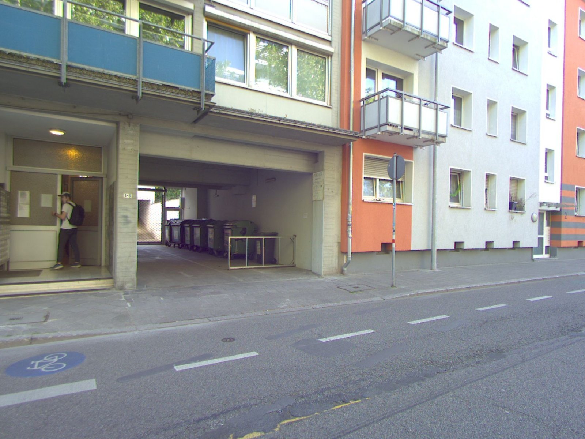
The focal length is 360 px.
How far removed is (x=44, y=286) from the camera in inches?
271

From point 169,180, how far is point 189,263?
18.5 feet

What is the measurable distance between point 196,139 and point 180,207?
13.4 metres

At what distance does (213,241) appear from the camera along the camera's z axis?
14445mm

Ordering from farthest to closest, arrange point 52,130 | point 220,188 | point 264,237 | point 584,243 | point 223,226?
point 584,243 > point 220,188 > point 223,226 > point 264,237 > point 52,130

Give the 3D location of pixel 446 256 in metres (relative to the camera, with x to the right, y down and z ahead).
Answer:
(5.53, 1.29, 13.07)

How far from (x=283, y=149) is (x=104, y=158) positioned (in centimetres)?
474

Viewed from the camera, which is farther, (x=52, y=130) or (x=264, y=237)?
(x=264, y=237)

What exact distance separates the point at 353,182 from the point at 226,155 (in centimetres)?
372

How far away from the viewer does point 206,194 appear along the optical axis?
19.0 meters

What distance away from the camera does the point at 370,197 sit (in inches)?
421

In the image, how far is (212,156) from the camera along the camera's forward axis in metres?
8.93

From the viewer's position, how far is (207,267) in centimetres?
1012

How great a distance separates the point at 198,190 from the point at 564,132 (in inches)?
711

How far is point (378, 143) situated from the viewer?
1099cm

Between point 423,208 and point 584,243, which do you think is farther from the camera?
point 584,243

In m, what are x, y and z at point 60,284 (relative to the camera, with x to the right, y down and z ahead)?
(-4.60, 1.24, 7.01)

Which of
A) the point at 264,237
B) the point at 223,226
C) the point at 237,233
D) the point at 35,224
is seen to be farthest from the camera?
the point at 223,226

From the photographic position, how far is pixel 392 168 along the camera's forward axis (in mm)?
9004

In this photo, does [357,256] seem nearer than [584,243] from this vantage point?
Yes

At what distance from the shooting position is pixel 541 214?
17.2 metres

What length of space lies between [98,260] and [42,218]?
5.29 ft

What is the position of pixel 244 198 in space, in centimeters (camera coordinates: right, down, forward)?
(-200, -83, 1487)
